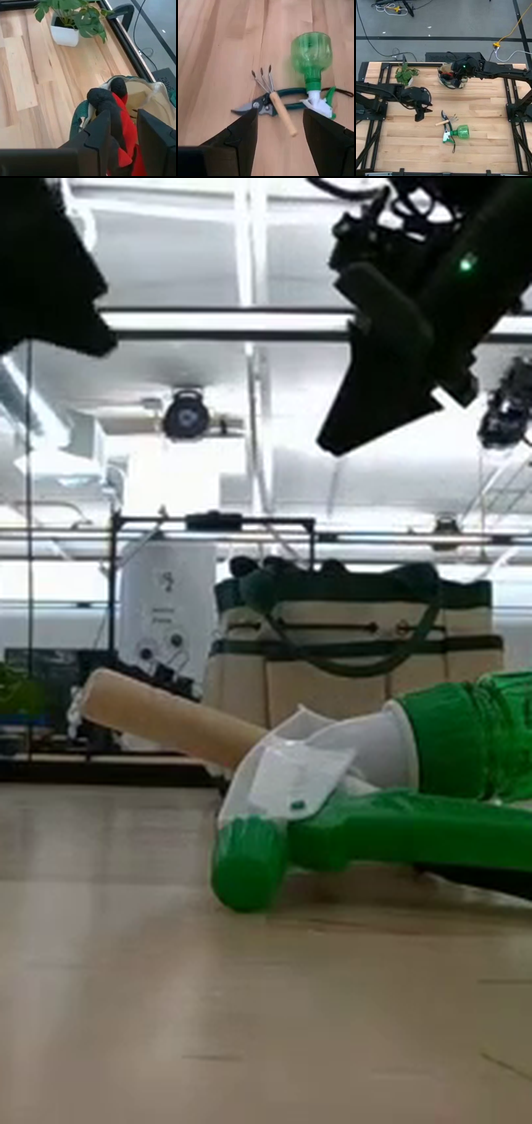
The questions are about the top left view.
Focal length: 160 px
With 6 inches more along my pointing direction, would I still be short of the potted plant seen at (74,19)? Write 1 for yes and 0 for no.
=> 1
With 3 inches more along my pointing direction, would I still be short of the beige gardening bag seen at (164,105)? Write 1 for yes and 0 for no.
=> 1
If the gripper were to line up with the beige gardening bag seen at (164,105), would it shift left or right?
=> Right.
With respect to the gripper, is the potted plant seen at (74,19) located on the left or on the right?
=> Left.
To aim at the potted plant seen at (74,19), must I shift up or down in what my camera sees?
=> Up.
